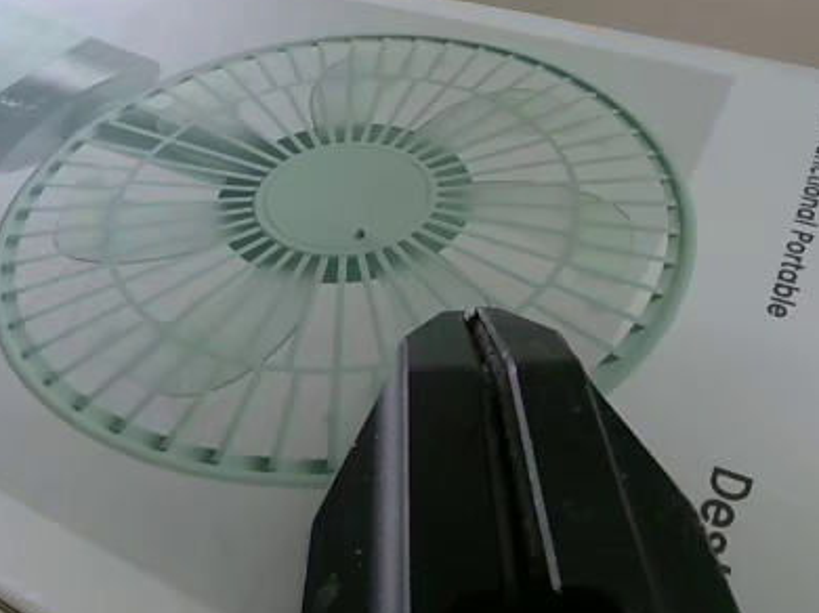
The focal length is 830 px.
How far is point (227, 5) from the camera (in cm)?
18.9
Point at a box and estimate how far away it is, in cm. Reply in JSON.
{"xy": [118, 208], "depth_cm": 13.4}
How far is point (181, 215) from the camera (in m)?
0.133
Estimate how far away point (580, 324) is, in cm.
11.2
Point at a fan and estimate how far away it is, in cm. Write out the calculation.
Position in the image: (215, 267)
Edges: (9, 358), (655, 144)
Size in the image = √((655 − 9)² + (358 − 144)²) = 681 px
Real size ≈ 10.6 cm
Depth = focal length × real size ÷ size in the image = 830 × 10.6 ÷ 681 = 12.9 cm
